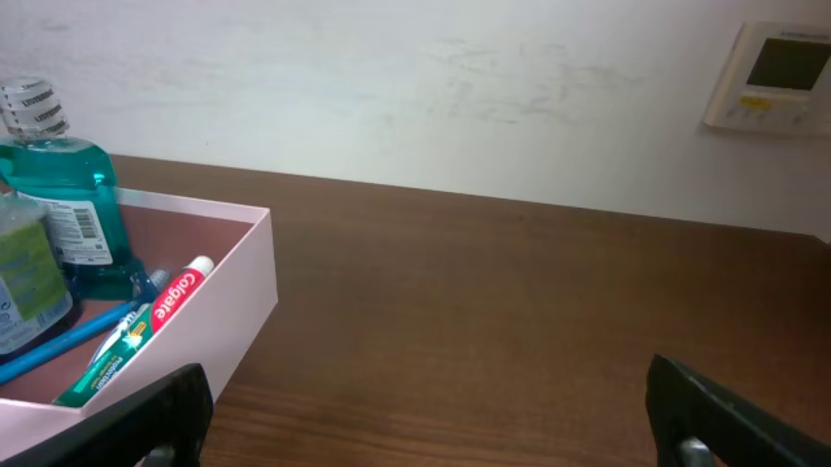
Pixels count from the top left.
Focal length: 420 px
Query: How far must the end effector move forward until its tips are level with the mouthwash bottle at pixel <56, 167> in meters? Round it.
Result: That'd be 0.21 m.
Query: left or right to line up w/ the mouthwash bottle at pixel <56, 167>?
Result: Left for the mouthwash bottle at pixel <56, 167>.
